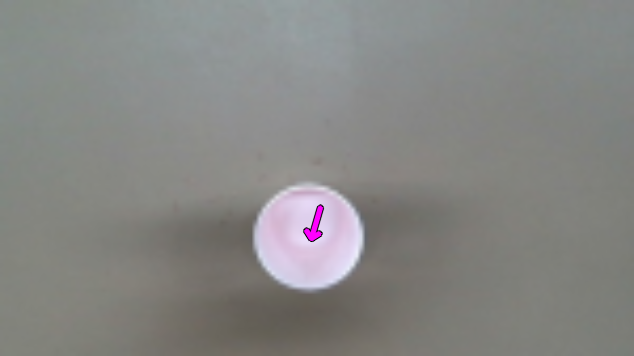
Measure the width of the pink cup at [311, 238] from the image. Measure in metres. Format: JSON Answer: {"estimate_m": 0.079}
